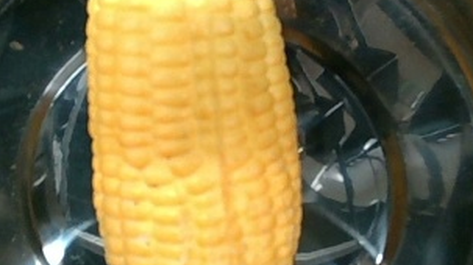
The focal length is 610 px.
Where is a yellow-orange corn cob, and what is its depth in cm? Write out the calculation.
Pixel: (192, 114)
Edges: (96, 204), (298, 192)
Apparent span = √((298 - 96)² + (204 - 192)²) = 202 px
Actual span ≈ 4.5 cm
Depth = focal length · actual span / apparent span = 610 · 4.5 / 202 = 13.6 cm
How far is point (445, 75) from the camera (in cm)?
19.2
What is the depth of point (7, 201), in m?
0.214
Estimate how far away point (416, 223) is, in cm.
21.1
